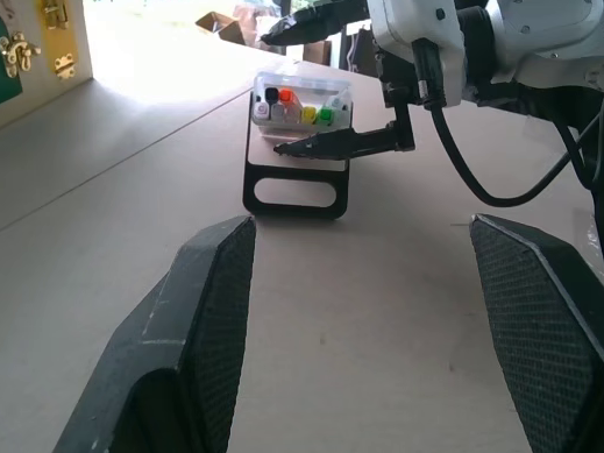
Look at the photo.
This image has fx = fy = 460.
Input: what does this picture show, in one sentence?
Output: a robot arm's black gripper is by a clear container of small colorful-topped items on a pale table, seen from between another gripper's dark fingers.
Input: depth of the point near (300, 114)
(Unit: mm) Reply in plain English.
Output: About 314 mm from the camera.
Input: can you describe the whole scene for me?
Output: a pale tabletop is seen from between two dark, textured gripper fingers. further back, a white and black robot arm with its own black gripper reaches in next to a black frame with a handle slot and a clear container of small items with colored tops. there are brass-colored latches on a board at the upper left, and a cardboard box and other clutter in the bright background.
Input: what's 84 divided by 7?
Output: 84 divided by 7 is 12.
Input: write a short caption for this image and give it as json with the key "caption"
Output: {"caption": "a robot gripper beside a clear container of colorful-topped items on a table"}
